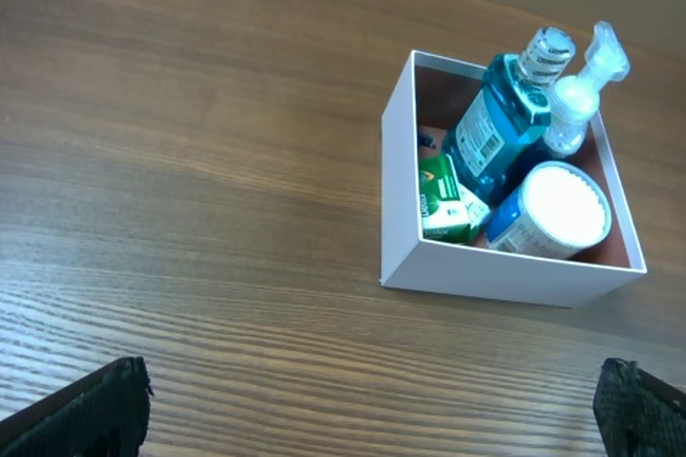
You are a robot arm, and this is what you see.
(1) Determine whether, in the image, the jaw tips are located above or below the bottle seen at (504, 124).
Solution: In the image, the jaw tips are below the bottle seen at (504, 124).
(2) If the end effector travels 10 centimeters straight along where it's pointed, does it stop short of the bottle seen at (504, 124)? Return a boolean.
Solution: true
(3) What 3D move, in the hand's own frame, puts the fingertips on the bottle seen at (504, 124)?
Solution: Move the gripper 10.4 centimeters right, 2.6 centimeters down and 29.9 centimeters forward.
